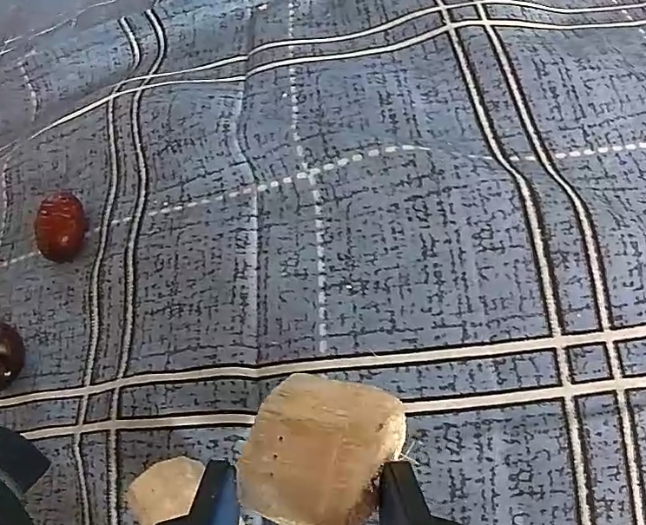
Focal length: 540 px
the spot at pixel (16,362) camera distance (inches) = 7.0
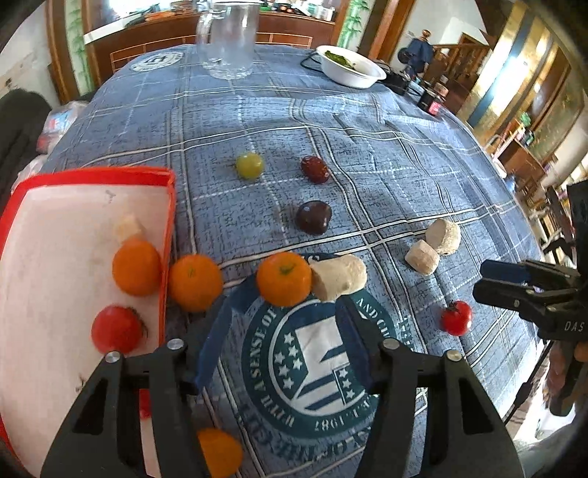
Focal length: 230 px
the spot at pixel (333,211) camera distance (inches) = 7.8
